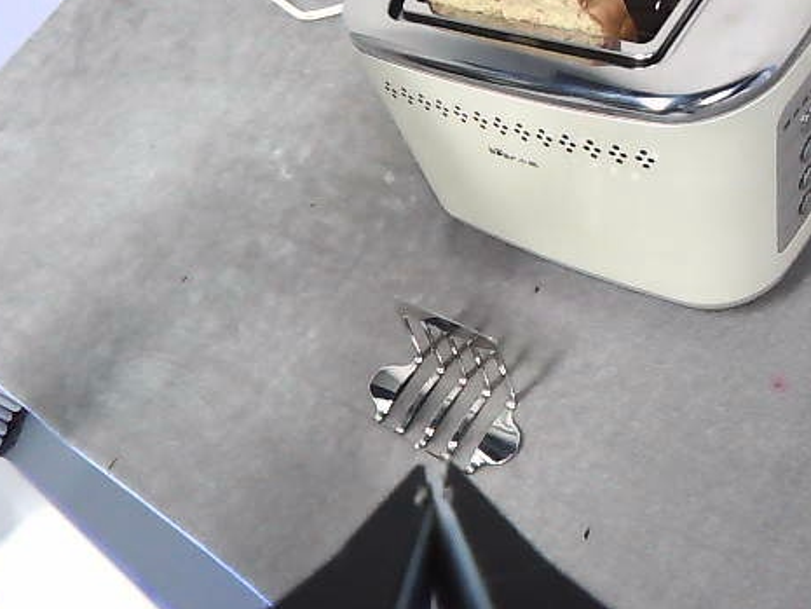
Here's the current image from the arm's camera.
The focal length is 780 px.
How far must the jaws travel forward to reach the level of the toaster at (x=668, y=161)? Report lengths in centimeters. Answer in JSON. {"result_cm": 24.7}
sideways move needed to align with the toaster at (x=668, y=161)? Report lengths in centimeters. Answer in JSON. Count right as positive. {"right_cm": 10.2}
